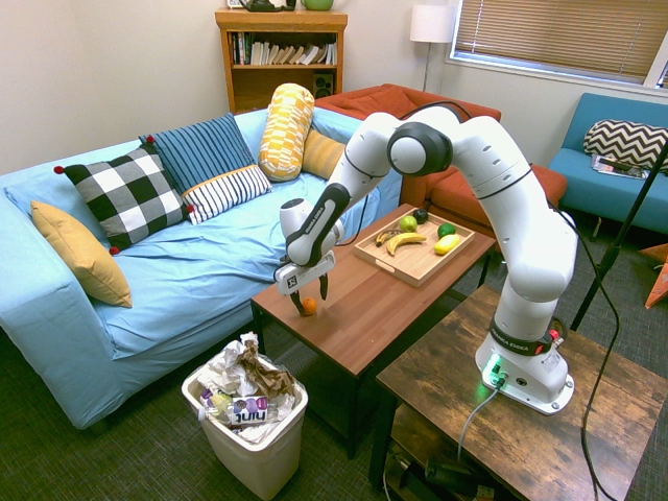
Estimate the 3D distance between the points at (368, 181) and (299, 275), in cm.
39.3
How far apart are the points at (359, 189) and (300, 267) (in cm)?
35.0
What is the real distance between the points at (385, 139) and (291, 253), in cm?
36.3
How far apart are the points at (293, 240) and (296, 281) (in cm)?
20.5
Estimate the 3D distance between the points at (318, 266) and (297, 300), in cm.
11.6
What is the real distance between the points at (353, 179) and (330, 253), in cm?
35.9
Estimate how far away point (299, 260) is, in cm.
103.1
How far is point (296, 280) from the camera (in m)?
1.19
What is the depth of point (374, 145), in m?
0.87
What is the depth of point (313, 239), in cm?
99.5
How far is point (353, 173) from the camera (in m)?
0.92
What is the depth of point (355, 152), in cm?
90.1
